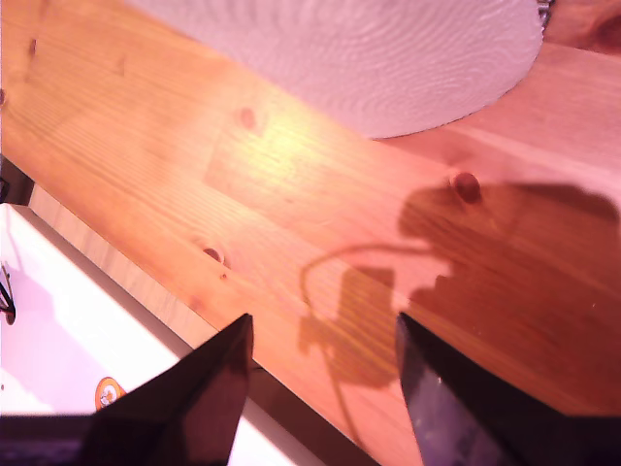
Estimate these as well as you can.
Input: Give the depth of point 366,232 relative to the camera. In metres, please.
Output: 0.248 m.
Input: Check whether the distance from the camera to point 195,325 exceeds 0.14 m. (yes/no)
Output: Yes.
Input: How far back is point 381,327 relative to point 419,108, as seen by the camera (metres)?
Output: 0.042 m.
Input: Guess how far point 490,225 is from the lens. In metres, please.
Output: 0.214 m.
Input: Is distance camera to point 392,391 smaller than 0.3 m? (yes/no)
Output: Yes.
